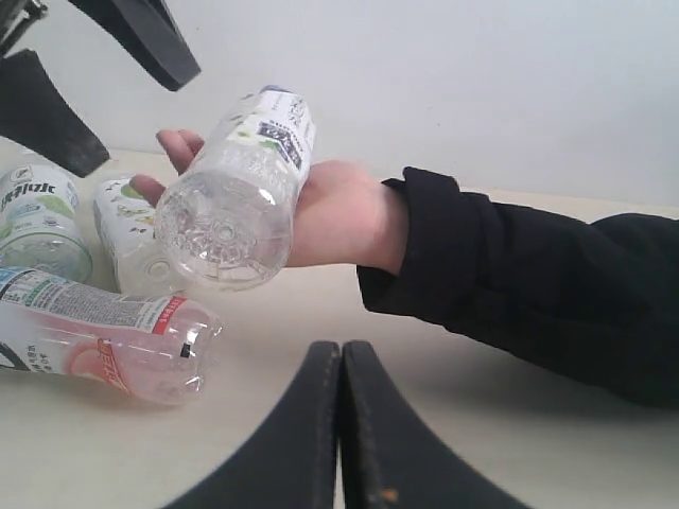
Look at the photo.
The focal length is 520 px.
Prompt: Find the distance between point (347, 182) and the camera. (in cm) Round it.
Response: 27 cm

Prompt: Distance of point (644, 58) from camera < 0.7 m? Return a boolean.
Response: True

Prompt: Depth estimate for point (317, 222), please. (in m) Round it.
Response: 0.26 m

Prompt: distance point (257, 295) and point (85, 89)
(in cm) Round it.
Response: 38 cm

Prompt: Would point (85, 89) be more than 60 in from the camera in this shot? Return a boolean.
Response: False

